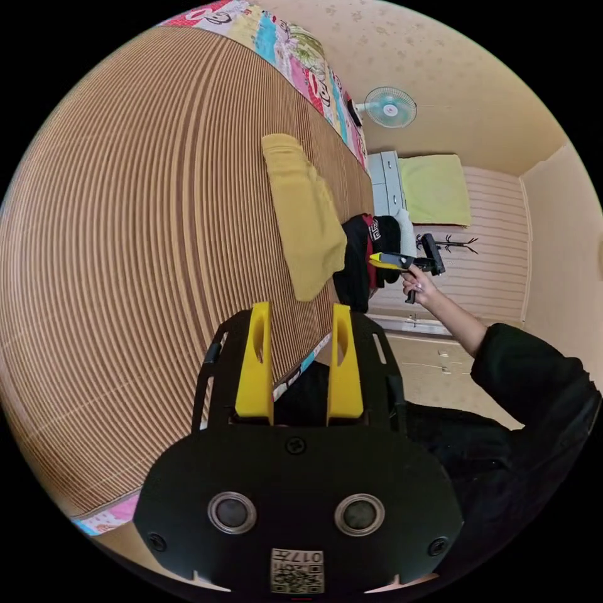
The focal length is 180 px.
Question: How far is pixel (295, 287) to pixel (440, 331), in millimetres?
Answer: ~2304 millimeters

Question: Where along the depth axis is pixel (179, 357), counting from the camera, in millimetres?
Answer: ~177 millimeters

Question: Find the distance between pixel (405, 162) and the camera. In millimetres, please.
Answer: ~1507 millimeters

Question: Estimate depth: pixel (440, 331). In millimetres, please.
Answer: ~1849 millimeters

